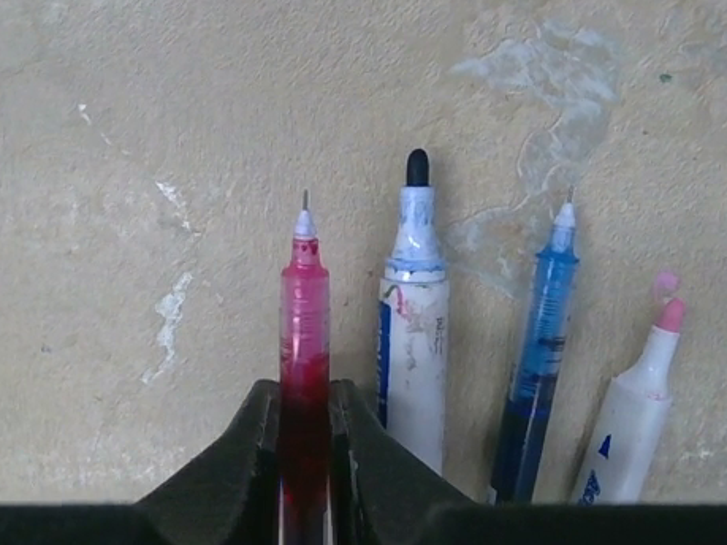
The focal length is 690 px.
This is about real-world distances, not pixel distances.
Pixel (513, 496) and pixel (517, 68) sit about 9.0 cm from each other.
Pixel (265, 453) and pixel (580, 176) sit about 8.8 cm from each other.
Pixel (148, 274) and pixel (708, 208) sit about 12.3 cm from each other.
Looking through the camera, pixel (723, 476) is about 15.0 cm away.
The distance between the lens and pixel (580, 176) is 14.6 cm.
